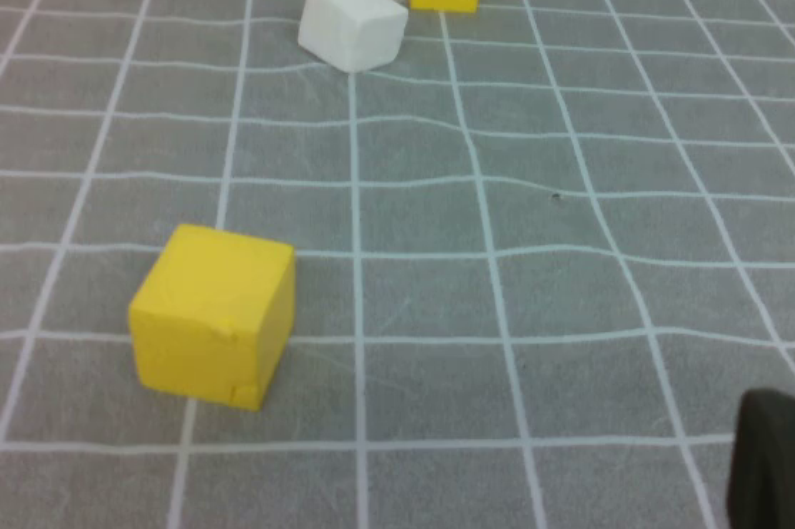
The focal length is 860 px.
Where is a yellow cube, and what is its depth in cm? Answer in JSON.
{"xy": [214, 304], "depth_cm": 22.3}
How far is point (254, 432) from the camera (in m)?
0.234
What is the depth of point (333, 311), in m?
0.270
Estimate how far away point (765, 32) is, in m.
0.454
